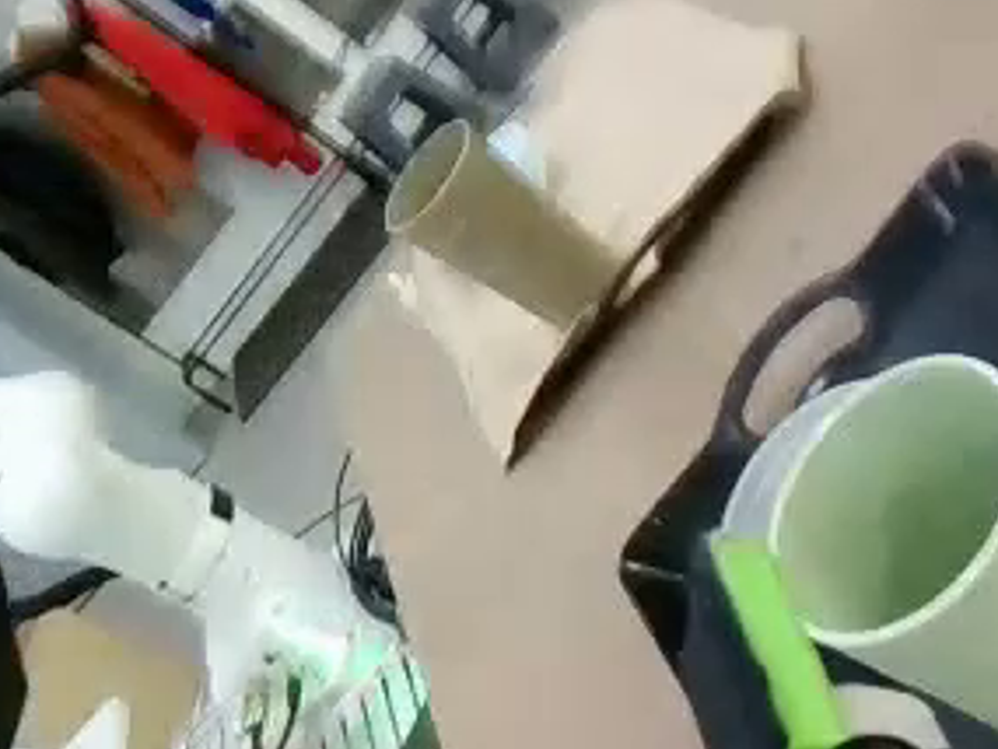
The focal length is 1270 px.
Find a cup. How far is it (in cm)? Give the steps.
Position in the image: (463, 204)
Edge pixels: (411, 163), (583, 311)
Size in pixels = √((583 - 411)² + (311 - 163)²) = 227 px
True size ≈ 15.6 cm
Distance = focal length · true size / size in pixels = 1270 · 15.6 / 227 = 87.3 cm
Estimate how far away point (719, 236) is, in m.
0.801
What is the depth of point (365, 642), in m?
1.130
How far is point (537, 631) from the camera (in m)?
0.704
